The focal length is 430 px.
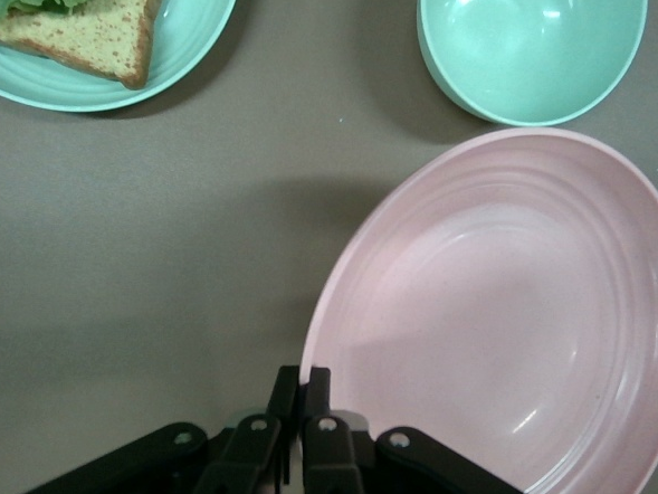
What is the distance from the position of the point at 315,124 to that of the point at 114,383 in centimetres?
22.6

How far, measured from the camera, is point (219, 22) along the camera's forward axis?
25.2 cm

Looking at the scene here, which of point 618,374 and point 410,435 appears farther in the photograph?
point 618,374

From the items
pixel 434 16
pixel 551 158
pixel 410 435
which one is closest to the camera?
pixel 410 435

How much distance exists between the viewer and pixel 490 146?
15.8 centimetres

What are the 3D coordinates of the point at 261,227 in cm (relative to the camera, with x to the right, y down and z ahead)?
(-4.6, -1.3, 29.5)

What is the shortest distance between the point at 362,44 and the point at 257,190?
0.394ft

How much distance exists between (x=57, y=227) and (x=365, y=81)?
225mm

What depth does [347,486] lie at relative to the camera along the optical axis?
8.7 centimetres

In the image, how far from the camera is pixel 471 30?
0.938 ft

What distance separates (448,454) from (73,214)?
0.273 meters

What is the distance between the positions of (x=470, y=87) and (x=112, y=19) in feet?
0.730

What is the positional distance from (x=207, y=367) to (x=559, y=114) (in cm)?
28.2

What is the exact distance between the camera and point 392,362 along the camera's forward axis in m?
0.185

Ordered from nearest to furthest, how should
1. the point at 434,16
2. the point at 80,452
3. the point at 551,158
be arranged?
the point at 551,158 < the point at 434,16 < the point at 80,452

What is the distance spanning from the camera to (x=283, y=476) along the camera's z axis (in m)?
0.130

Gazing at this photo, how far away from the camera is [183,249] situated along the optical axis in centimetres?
29.2

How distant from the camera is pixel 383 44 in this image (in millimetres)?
287

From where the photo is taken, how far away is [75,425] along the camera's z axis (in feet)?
0.986

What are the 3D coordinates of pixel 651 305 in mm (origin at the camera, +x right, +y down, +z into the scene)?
(150, 27, 199)

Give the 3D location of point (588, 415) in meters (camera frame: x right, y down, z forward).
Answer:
(0.125, 0.081, 0.207)

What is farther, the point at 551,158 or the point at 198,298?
the point at 198,298

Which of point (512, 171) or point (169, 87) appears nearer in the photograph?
point (512, 171)
